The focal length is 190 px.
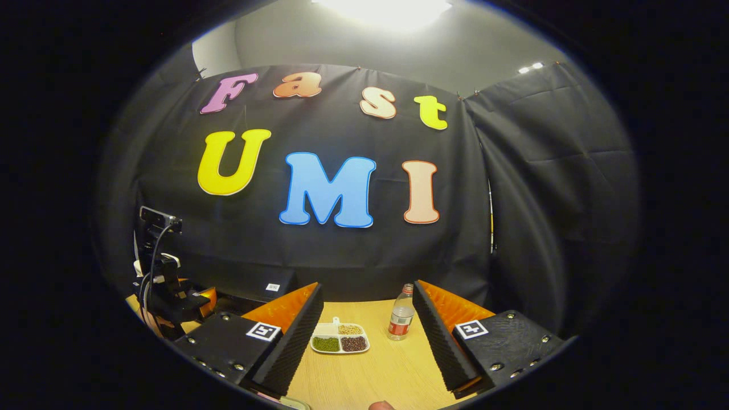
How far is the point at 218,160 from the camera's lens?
52.4 centimetres

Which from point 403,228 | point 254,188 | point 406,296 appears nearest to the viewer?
point 406,296

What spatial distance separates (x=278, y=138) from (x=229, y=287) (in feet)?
1.98

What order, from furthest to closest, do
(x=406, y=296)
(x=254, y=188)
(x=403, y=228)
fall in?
1. (x=403, y=228)
2. (x=254, y=188)
3. (x=406, y=296)

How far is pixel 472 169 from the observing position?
0.81 metres

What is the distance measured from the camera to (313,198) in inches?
23.81

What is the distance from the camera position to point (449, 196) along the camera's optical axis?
29.89 inches

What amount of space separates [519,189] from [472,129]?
498 millimetres

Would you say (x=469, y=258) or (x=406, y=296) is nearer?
(x=406, y=296)

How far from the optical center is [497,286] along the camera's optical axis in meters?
0.67

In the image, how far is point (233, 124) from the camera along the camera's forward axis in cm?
55.8

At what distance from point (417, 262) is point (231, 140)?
955mm

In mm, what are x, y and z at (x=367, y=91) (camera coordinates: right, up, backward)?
(8, 689, -761)

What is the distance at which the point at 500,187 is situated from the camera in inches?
29.60

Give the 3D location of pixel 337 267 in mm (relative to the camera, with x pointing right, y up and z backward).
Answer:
(-101, -236, -608)

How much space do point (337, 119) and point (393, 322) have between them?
0.83 metres

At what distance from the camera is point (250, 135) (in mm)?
572

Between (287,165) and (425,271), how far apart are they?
0.71 meters

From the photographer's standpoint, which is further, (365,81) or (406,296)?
(365,81)

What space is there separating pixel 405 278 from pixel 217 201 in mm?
812

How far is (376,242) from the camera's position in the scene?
651mm

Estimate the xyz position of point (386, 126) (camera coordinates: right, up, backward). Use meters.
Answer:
(0.090, 0.413, -0.732)

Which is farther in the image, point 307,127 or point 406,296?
point 307,127
